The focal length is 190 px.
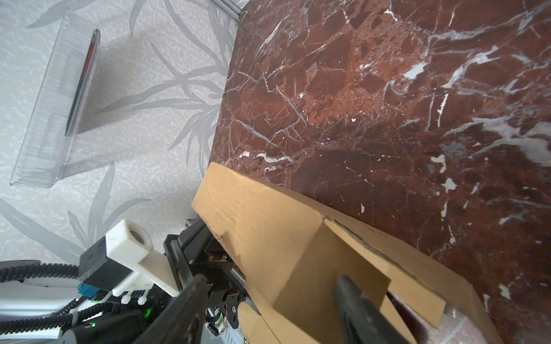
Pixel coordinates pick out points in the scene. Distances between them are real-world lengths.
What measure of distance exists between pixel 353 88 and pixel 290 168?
149 millimetres

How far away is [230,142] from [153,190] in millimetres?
309

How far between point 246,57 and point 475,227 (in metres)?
0.587

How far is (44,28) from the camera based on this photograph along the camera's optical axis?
45.7 centimetres

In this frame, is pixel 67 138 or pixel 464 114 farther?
pixel 67 138

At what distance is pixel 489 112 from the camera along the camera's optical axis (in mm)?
168

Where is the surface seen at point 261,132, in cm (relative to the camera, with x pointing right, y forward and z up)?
(-1.4, 43.2, 8.5)

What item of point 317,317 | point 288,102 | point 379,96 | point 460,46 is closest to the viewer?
point 317,317

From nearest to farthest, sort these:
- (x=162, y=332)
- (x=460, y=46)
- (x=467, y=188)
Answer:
(x=162, y=332)
(x=467, y=188)
(x=460, y=46)

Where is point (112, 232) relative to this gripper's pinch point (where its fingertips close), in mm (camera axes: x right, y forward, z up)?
(-138, 79, 1)

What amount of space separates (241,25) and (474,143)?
69.1 centimetres

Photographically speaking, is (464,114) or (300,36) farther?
(300,36)

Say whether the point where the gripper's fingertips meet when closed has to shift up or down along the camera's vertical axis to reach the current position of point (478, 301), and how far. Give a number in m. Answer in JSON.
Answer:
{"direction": "down", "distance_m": 0.042}

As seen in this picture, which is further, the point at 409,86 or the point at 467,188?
the point at 409,86

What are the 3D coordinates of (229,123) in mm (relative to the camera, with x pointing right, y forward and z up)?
(-113, 568, 135)

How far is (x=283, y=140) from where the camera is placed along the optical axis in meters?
0.371

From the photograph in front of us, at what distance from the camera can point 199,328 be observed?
0.279ft

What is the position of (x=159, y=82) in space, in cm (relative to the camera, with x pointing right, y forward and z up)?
(-34.1, 60.7, 26.7)

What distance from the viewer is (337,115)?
0.945 feet

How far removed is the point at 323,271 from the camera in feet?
0.293

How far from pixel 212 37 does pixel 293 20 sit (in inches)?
15.54

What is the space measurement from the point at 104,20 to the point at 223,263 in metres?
0.678

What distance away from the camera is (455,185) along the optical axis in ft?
0.578

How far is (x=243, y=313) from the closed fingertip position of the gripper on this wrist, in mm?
317

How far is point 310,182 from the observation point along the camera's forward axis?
0.304 metres

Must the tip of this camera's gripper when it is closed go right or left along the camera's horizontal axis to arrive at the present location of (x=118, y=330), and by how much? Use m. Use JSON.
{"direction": "left", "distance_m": 0.148}

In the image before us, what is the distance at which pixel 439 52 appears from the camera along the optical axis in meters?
0.204
